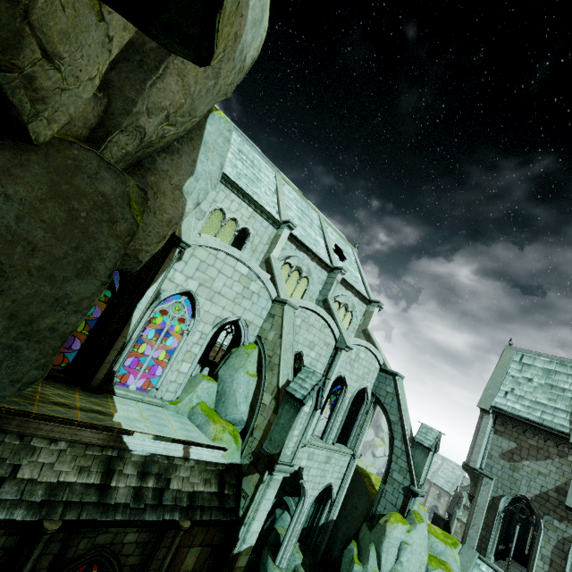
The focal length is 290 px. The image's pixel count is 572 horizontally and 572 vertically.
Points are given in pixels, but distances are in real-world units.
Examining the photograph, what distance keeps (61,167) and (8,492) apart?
24.8 ft

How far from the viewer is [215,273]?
1289 centimetres

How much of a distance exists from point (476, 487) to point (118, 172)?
85.1ft

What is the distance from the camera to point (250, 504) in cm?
1005

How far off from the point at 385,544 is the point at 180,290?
16931 mm

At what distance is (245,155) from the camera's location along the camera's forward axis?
66.6 ft

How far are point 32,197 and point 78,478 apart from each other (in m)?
7.60

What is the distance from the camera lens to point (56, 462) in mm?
7379

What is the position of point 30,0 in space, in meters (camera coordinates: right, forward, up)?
(-1.79, 2.00, 2.00)

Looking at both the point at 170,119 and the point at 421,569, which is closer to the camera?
the point at 170,119

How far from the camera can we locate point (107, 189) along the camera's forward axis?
4.77 meters

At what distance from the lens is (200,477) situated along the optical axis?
9898 mm

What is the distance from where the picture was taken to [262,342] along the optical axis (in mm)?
13930

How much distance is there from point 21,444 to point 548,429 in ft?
84.1

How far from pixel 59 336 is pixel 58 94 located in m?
3.65

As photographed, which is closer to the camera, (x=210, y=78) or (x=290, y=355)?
(x=210, y=78)

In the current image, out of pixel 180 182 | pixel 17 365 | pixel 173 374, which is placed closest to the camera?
pixel 17 365

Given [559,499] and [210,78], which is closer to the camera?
[210,78]

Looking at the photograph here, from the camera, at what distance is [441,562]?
15.9m

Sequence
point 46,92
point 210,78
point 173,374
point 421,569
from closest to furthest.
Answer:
1. point 46,92
2. point 210,78
3. point 173,374
4. point 421,569

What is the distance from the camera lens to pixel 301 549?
18.9 meters

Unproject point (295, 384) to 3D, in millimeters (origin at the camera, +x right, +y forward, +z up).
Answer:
(365, 11133, -3844)

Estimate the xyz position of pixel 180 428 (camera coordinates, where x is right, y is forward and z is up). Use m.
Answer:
(-3.97, 10.71, -5.34)
